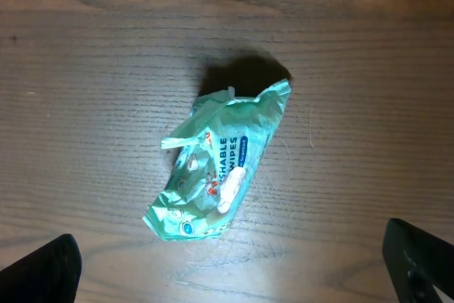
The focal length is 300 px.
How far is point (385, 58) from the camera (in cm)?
17.4
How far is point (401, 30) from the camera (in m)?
0.166
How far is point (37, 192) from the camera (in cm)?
24.3
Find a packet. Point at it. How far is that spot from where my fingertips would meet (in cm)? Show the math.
Where the fingertips would meet: at (221, 252), depth ≈ 9.5 cm
Packet: at (217, 163), depth ≈ 15.8 cm
Ahead = object depth - fingertip depth = 15.8 - 9.5 = 6.3 cm
Right of the fingertips ≈ -0.2 cm
Down from the fingertips ≈ -2.4 cm
Straight-line distance = sqrt(ahead^2 + right^2 + down^2) = sqrt(6.3^2 + (-0.2)^2 + (-2.4)^2) = 6.7 cm
